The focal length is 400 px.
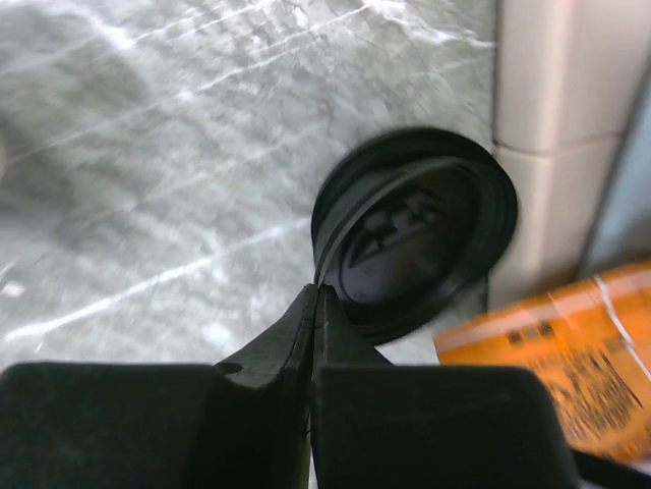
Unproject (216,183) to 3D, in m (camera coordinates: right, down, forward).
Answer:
(-0.053, -0.027, 0.183)

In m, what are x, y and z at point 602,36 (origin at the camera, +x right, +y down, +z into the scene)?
(0.102, -0.078, 0.151)

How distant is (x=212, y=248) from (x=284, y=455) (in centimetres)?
14.8

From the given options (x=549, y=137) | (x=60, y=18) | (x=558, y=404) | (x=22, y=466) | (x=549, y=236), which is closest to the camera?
(x=22, y=466)

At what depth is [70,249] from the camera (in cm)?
18.7

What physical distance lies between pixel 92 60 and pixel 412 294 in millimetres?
164

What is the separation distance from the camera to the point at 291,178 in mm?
188

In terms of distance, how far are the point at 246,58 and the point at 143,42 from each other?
0.038 metres

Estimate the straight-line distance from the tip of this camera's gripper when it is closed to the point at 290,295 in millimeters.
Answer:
76

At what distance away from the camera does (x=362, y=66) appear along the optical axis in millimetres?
168

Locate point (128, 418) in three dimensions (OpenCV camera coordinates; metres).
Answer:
(-0.016, 0.014, 0.032)

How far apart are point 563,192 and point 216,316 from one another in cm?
18.6

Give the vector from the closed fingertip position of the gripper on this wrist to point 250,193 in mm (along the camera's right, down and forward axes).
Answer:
(-33, -42, 39)

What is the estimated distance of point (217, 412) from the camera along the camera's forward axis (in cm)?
3.7

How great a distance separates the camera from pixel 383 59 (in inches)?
6.61

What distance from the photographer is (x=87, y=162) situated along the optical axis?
16.9 centimetres

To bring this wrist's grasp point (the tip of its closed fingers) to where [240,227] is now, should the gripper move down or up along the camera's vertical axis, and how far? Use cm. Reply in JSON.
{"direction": "up", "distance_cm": 2.6}

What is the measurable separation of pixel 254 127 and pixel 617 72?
5.91 inches

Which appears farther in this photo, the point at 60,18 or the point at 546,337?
the point at 546,337

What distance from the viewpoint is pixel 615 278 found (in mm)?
165

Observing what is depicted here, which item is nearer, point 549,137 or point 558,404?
point 549,137

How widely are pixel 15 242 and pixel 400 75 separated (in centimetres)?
18.9

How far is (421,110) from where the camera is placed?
0.182 m

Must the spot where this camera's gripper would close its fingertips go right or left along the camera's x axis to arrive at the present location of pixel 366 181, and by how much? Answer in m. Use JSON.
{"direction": "right", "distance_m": 0.018}

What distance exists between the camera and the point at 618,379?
21.8cm

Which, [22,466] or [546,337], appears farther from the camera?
[546,337]

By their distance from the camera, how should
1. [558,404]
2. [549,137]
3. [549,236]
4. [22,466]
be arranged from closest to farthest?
1. [22,466]
2. [549,137]
3. [549,236]
4. [558,404]
